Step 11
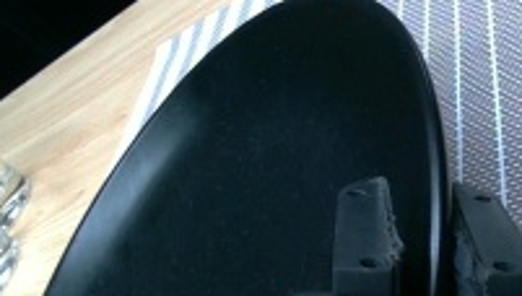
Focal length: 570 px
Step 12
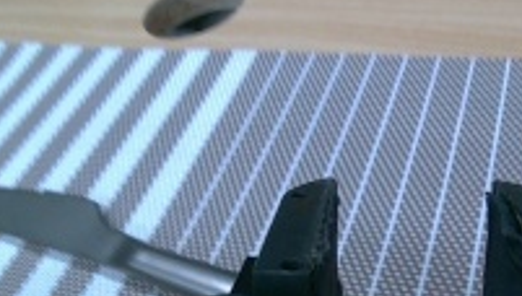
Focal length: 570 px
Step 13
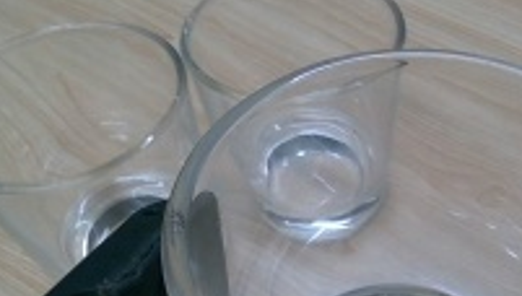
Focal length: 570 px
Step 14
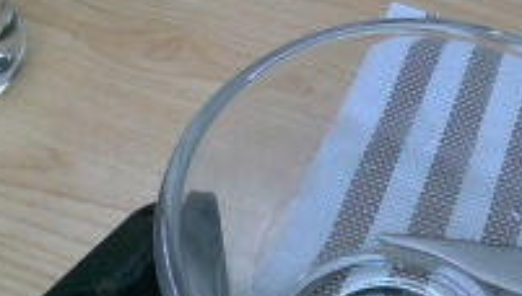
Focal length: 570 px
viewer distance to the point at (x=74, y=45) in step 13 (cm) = 20.9
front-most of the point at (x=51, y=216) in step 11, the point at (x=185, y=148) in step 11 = point at (x=185, y=148) in step 11
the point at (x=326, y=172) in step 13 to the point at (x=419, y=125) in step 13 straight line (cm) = 1.8
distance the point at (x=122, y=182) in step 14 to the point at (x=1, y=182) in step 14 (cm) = 3.7
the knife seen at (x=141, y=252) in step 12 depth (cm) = 18.2
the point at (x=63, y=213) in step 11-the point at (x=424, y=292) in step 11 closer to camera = point at (x=424, y=292) in step 11
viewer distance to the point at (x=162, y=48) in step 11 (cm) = 42.2
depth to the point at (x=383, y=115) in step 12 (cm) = 19.5
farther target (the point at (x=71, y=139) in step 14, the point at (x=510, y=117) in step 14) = point at (x=71, y=139) in step 14
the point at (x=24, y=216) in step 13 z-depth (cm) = 17.1
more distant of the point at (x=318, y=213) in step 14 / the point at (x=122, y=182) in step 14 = point at (x=122, y=182) in step 14
